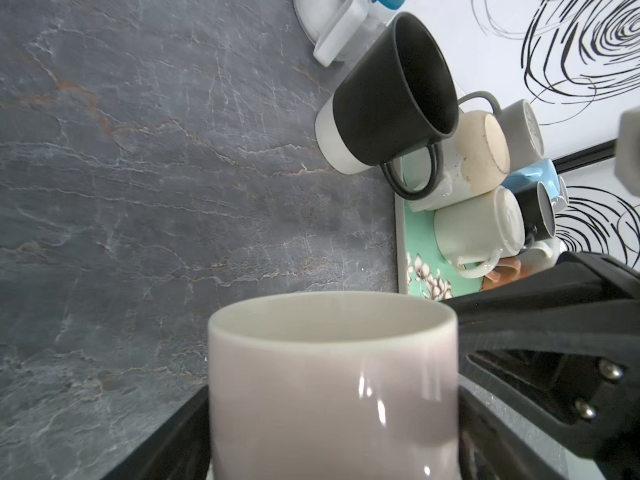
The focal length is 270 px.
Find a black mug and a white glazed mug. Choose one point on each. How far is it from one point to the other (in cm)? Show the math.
Black mug: at (391, 111), depth ~ 18.6 cm
White glazed mug: at (477, 159), depth ~ 27.6 cm
Offset in the image plane ~ 10.8 cm
Depth offset = 27.6 - 18.6 = 9.0 cm
Total distance = sqrt(offset in the image plane**2 + depth offset**2) = sqrt(10.8**2 + 9.0**2) = 14.1 cm
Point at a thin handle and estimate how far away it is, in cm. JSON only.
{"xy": [407, 194], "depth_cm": 24.5}
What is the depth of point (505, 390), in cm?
12.3
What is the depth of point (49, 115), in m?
0.138
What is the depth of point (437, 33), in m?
0.438
